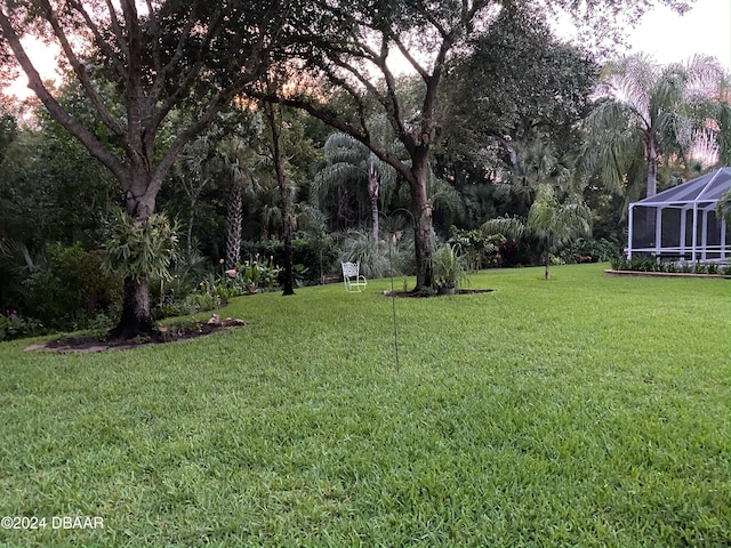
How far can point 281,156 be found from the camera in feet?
43.0

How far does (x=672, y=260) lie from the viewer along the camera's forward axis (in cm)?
1553

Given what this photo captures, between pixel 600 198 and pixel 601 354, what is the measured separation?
86.5 feet

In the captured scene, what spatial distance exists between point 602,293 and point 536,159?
15.1 meters

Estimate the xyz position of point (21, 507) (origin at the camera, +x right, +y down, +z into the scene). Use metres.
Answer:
(-1.64, 1.11, 2.37)

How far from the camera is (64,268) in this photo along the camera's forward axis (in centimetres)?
1012

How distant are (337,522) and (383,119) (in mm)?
16400

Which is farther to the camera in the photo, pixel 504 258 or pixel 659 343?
pixel 504 258

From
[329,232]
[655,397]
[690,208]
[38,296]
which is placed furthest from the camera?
[329,232]

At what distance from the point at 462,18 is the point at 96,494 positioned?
333 inches

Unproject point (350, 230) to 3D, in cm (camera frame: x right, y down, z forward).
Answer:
(-59, -168, 1912)

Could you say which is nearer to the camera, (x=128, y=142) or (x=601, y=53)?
(x=128, y=142)

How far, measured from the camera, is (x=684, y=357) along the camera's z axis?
4.55m

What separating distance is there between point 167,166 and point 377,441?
585cm

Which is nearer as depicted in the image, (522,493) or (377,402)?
(522,493)

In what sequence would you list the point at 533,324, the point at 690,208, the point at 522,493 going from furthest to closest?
the point at 690,208
the point at 533,324
the point at 522,493

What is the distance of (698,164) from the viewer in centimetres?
2770

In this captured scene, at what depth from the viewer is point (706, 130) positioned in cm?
1562

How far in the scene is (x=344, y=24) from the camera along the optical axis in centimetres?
827

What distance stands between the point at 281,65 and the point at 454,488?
9.45m

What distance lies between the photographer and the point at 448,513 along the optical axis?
220cm

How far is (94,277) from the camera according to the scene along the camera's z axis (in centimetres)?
1001

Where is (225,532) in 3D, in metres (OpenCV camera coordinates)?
(-0.60, 1.10, 2.13)
